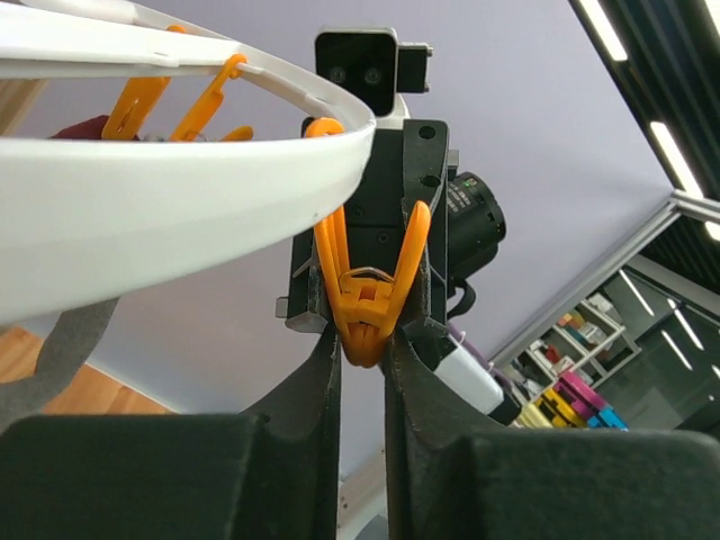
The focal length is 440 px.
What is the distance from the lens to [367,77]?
9.28 inches

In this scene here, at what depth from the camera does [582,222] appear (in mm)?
833

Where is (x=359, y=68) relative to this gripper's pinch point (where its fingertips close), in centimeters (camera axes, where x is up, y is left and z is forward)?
(13.0, 0.3, 8.4)

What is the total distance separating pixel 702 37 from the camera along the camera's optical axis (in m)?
2.032

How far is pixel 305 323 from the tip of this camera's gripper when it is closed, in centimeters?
4.1

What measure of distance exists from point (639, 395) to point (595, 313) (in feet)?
2.935

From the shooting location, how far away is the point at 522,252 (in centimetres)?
83.7

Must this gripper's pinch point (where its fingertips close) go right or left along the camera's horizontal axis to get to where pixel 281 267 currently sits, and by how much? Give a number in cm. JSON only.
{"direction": "left", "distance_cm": 14.9}

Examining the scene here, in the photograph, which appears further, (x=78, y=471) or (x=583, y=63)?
(x=583, y=63)

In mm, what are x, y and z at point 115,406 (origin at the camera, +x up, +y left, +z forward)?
(-207, 391, 673)

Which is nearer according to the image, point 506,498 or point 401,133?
point 506,498

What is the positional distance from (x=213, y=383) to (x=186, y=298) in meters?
0.187

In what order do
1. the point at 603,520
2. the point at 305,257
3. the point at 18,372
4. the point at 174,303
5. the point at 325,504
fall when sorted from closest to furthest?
the point at 603,520
the point at 325,504
the point at 305,257
the point at 18,372
the point at 174,303

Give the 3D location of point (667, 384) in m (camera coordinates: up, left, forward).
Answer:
(-1.043, -2.822, 4.080)

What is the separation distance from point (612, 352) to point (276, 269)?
167.35 inches

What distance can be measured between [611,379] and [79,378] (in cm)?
468.8

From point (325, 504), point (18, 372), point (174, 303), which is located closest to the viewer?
point (325, 504)

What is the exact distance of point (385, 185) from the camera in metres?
0.213

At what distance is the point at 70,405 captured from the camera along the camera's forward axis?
619 mm

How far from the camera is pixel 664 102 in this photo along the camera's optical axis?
253.5 centimetres

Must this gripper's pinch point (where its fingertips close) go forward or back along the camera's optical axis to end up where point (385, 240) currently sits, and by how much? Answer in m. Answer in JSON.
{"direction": "forward", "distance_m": 0.061}

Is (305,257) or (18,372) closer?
(305,257)

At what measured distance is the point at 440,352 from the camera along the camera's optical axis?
0.359 meters

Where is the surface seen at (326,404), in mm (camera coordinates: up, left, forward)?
(-24, 7, 80)

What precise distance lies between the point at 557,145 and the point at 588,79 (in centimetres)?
11.3

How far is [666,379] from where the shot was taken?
4093 millimetres

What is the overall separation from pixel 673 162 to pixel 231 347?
10.493 ft
